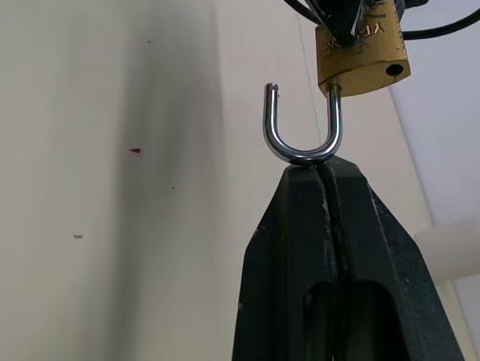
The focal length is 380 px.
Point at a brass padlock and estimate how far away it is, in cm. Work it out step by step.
Pixel: (373, 64)
Edges: (317, 61), (402, 40)
Size in pixels = √((402 - 317)² + (61 - 40)²) = 88 px
Actual size ≈ 2.4 cm
Distance from the camera = focal length × actual size / size in pixels = 380 × 2.4 / 88 = 10.4 cm
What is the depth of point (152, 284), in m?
0.181
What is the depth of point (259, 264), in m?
0.066
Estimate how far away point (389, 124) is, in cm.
68.8
